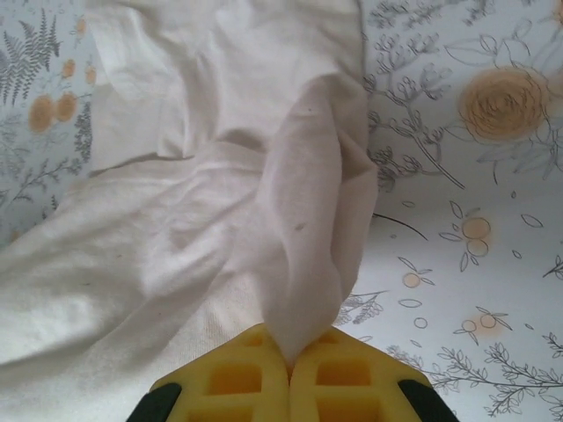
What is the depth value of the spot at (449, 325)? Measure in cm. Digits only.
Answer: 17.5
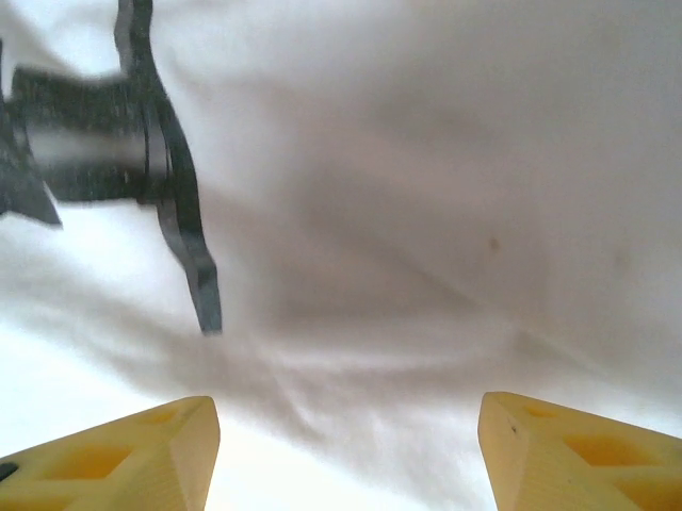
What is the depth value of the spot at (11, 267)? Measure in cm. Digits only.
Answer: 12.8
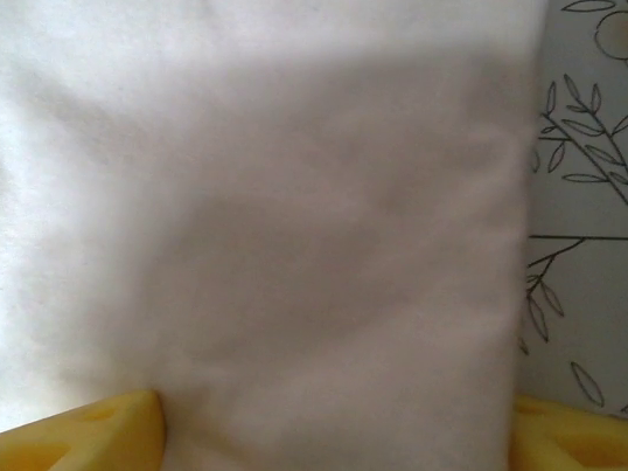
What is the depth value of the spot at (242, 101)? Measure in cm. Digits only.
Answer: 9.7
